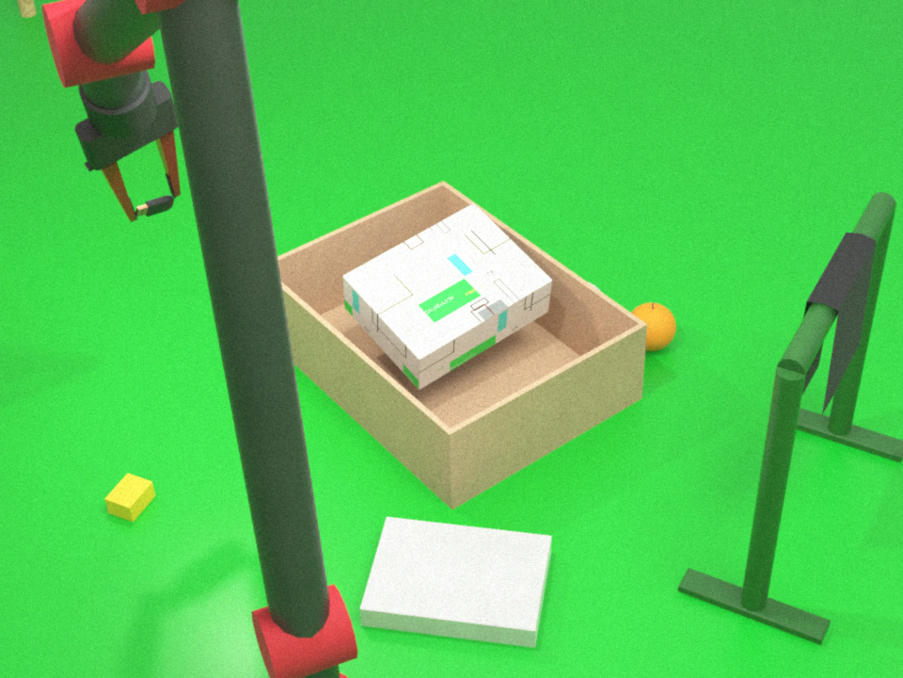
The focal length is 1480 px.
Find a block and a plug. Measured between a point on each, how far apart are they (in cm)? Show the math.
Block: pixel (130, 497), depth ≈ 170.4 cm
Plug: pixel (155, 206), depth ≈ 156.5 cm
Gap in the image plane ≈ 32.8 cm
Depth gap = 170.4 − 156.5 = 13.9 cm
Distance = √(gap in the image plane² + depth gap²) = √(32.8² + 13.9²) = 35.6 cm
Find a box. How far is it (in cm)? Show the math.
Location: (446, 295)
Edges: (373, 337), (519, 249)
Span in the image = √((519 − 373)² + (337 − 249)²) = 170 px
Physical span ≈ 21.4 cm
Distance = focal length × physical span / span in the image = 1480 × 21.4 / 170 = 186.3 cm
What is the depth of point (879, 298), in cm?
198.6
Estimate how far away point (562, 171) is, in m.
2.239
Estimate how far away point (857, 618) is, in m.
1.572
